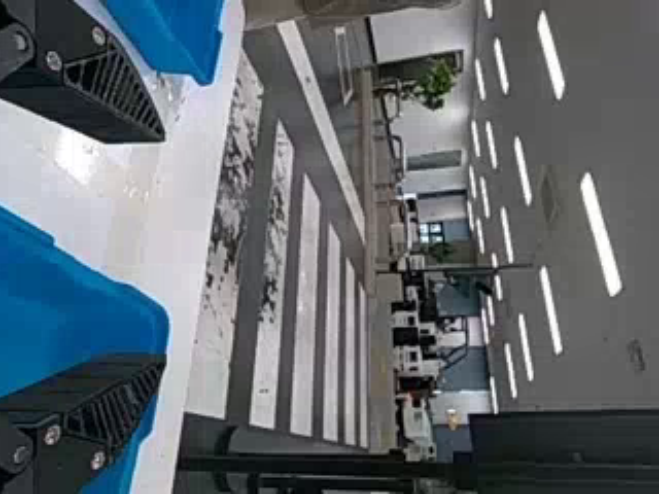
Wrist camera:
| the point at (423, 361) vs the point at (561, 178) nearer | The point at (561, 178). |
| distance to the point at (250, 153) minus distance to the point at (89, 210) | 8.0ft. |
| the point at (215, 270) camera distance | 7.6ft. |
